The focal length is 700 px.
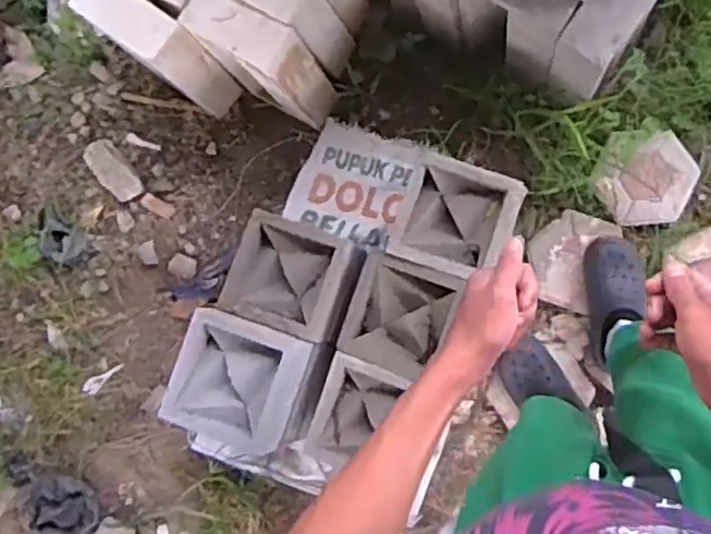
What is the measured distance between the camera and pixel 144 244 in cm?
167.0

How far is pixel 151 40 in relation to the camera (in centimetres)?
127.6

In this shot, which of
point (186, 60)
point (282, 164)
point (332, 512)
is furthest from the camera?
point (282, 164)

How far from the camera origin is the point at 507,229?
1251 mm

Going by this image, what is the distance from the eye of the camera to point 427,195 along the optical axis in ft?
4.215

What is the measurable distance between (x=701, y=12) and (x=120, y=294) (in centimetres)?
141.3

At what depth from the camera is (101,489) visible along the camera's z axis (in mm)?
1670

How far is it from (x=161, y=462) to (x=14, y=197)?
0.703m

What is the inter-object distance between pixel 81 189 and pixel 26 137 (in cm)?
19.0

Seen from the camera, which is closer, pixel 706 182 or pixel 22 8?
pixel 706 182

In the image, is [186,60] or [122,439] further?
[122,439]

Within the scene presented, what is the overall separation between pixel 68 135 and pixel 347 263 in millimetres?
825

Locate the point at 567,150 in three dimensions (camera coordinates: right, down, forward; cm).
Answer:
(44.2, -24.3, 141.1)

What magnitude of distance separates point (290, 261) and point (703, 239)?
2.724 ft

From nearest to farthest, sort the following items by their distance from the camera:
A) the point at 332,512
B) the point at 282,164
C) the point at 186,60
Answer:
the point at 332,512, the point at 186,60, the point at 282,164

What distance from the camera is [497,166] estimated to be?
4.955ft

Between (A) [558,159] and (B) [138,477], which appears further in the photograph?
(B) [138,477]

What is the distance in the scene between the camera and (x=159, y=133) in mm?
1672

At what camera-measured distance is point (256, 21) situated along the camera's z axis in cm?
123.4

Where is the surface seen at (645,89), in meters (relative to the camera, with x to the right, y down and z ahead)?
(0.598, -0.366, 1.384)

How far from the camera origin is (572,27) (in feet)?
3.712

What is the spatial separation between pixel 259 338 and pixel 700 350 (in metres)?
0.809

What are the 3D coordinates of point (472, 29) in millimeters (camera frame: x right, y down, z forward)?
(229, -464, 1328)
